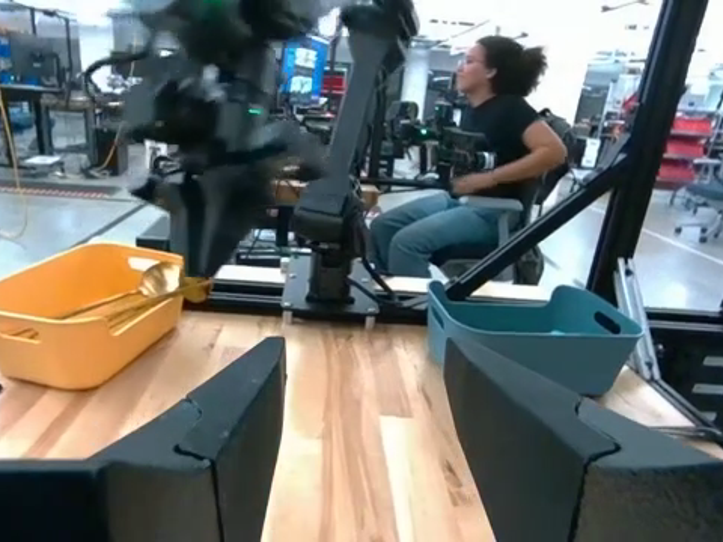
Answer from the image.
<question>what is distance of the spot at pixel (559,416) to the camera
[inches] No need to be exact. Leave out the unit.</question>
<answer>3</answer>
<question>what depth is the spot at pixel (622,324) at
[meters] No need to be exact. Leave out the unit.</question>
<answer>0.54</answer>
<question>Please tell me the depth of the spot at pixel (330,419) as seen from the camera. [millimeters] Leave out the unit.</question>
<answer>444</answer>
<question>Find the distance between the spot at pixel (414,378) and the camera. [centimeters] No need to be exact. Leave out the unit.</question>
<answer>53</answer>
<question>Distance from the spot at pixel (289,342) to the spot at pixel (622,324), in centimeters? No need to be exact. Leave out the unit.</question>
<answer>37</answer>
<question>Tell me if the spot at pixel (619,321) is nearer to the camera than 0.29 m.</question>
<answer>No</answer>
